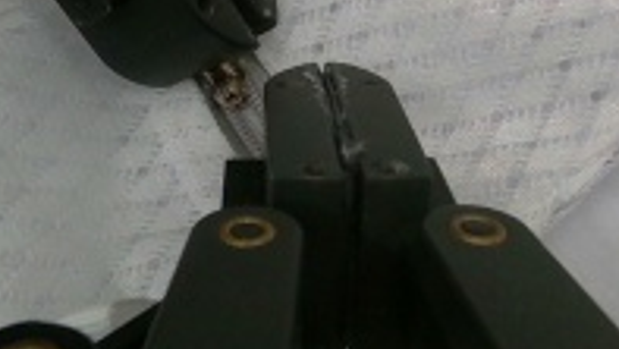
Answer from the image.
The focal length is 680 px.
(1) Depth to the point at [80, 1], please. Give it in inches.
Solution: 4.0 in.
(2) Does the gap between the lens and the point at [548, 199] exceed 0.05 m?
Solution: Yes.
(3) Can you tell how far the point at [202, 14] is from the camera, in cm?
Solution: 10.3 cm.
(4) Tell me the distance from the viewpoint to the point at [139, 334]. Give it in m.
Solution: 0.066 m.
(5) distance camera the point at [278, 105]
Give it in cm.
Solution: 8.9 cm.
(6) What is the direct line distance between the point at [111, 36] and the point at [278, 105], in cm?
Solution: 3.7 cm.
